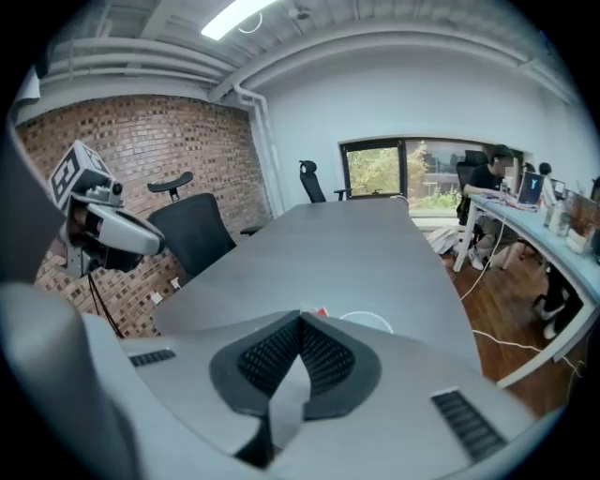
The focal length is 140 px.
1. distance camera the spot at (187, 199)
(Unit: feet) Number only.
2.7
2. Between the spot at (235, 201) and the spot at (390, 212), which is nearer the lens?
spot at (390, 212)
3. Tell me which of the spot at (253, 141) and the spot at (402, 193) sits nearer to the lens.
spot at (402, 193)
4. How far is the spot at (245, 196) from where the picture was taken in feet? Number only.
6.5
